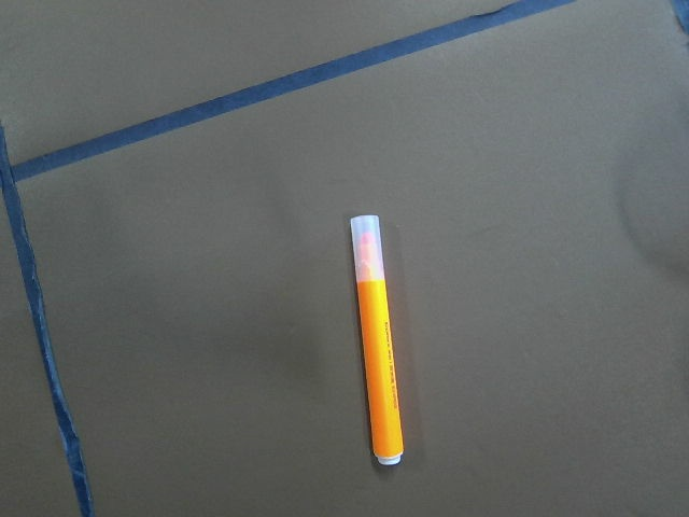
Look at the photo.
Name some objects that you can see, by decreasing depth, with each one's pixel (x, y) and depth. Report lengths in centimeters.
blue tape: [129, 133]; 29.6 cm
blue tape: [71, 444]; 28.8 cm
orange highlighter: [388, 447]; 26.6 cm

